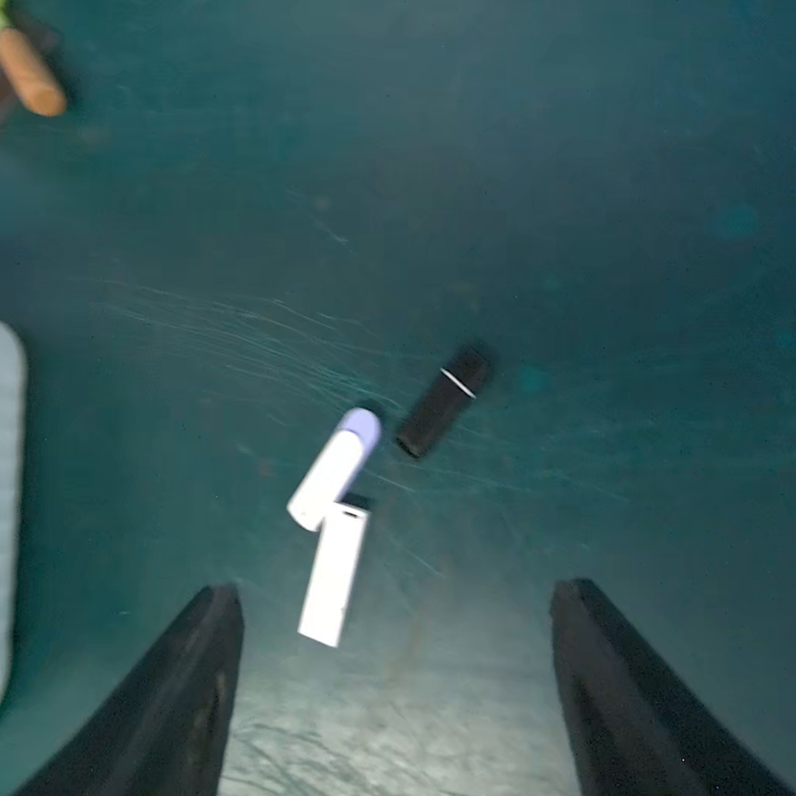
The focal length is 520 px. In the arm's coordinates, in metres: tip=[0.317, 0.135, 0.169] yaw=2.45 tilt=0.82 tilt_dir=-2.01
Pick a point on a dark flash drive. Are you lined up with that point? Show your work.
Dark flash drive: at (457, 381)
Spot straight below the gripper: (472, 561)
Offset right in the picture ≈ -0.003 m
Offset up in the picture ≈ 0.077 m
Picture right, in the arm's axes = (cos(yaw), sin(yaw)) = (cos(2.45), sin(2.45)) = (-0.770, 0.638)
Picture up, in the arm's axes = (-sin(yaw), cos(yaw)) = (-0.638, -0.770)
Move = offset right × picture right + offset up × picture up = -0.003 × (-0.770, 0.638) + 0.077 × (-0.638, -0.770) = (-0.047, -0.061) m
Goal = tip + move = (0.317, 0.135) + (-0.047, -0.061) = (0.270, 0.074) m
Distance to move = √((-0.047)² + (-0.061)²) = 0.077 m
Lined up (within 0.02 m)? 0.077 ≥ 0.02, so no
